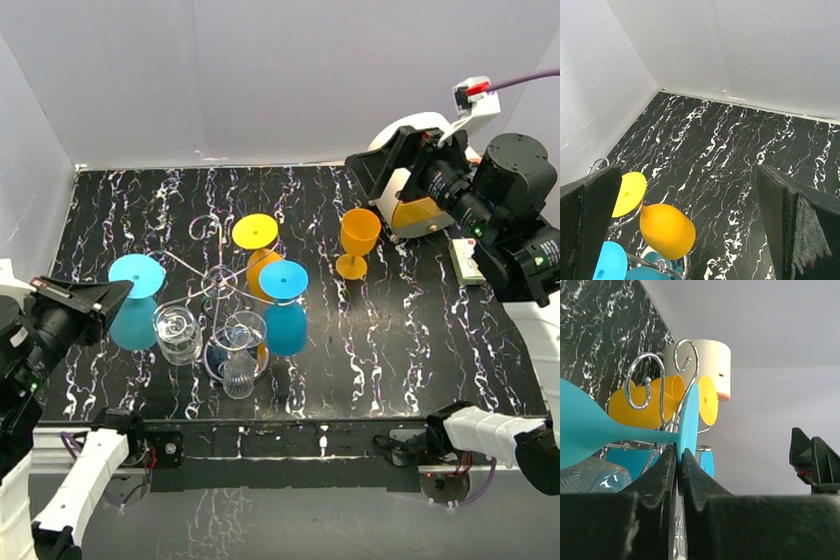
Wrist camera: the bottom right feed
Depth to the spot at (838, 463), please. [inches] About 16.5 in.
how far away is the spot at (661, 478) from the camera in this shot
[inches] Approximately 3.6 in.
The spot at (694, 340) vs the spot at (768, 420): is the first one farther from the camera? no
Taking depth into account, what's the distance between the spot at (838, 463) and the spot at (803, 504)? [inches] My estimate is 17.5 in.
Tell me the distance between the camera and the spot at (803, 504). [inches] Estimated at 1.3 in.
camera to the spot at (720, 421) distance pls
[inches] Depth: 40.9 in.
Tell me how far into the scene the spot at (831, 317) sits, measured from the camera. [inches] Estimated at 31.7 in.
